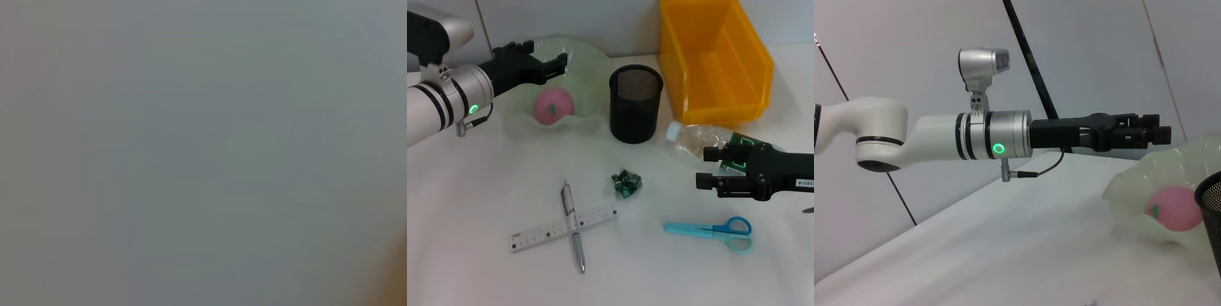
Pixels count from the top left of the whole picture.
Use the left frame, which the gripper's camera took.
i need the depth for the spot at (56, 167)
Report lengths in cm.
25.5 centimeters
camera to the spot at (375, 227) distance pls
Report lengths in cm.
37.6 centimeters
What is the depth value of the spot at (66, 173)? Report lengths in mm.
258 millimeters
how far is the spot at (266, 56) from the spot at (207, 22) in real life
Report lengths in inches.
1.4 inches
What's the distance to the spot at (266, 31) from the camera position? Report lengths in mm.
293 millimeters
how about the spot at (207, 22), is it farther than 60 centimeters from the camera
No
